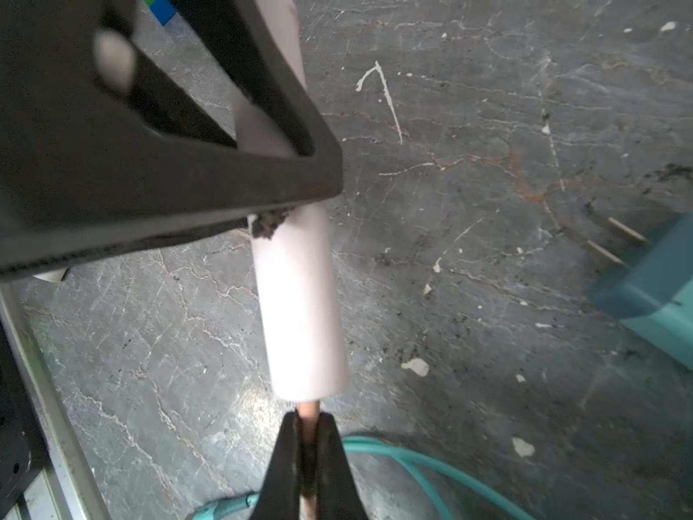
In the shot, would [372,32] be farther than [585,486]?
Yes

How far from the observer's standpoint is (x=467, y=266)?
164 millimetres

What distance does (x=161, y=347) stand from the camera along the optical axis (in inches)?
7.39

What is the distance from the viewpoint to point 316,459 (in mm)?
73

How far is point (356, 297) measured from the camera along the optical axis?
0.171 meters

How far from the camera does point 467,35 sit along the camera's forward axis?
20.3 centimetres

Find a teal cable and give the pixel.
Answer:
[407, 455]

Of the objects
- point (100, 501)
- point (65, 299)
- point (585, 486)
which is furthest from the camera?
point (65, 299)

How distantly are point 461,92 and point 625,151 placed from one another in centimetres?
8.7

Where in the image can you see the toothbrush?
(300, 307)

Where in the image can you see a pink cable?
[309, 411]

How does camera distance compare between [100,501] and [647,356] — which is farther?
[100,501]

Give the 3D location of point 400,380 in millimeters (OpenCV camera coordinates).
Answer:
(26, 58, 154)

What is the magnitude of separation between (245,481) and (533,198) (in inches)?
8.32

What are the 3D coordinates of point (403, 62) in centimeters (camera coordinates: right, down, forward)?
(3.8, -12.8, 20.8)

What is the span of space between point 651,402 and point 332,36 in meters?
0.274

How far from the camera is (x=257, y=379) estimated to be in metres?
0.169

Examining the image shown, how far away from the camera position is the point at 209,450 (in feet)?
0.535

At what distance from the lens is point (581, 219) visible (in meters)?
0.159

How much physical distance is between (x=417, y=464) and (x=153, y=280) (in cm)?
20.4
